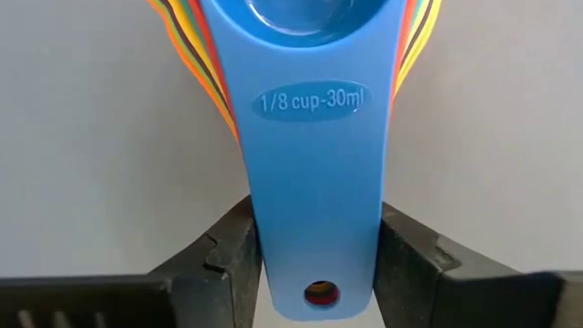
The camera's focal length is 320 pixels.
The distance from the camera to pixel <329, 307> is 9.5 cm.
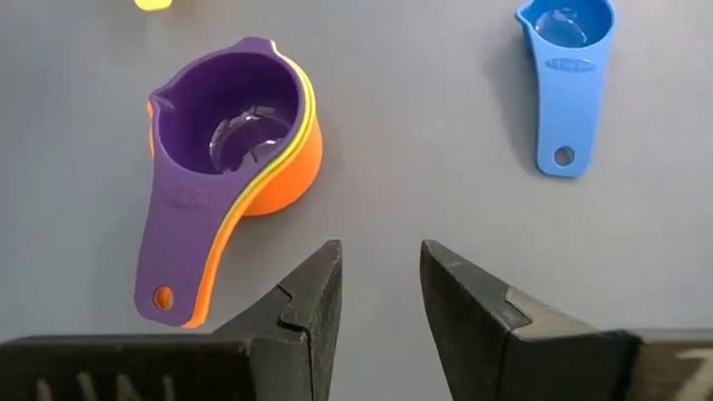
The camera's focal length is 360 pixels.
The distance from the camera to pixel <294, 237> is 22.1 cm.
